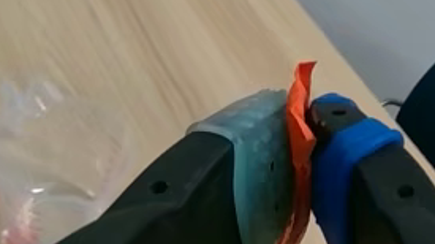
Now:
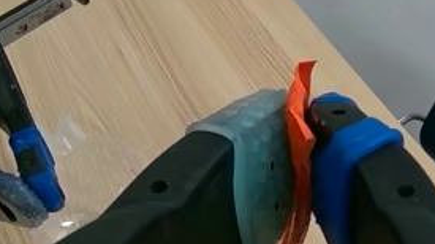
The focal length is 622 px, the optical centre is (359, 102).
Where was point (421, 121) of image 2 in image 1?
[398, 106]
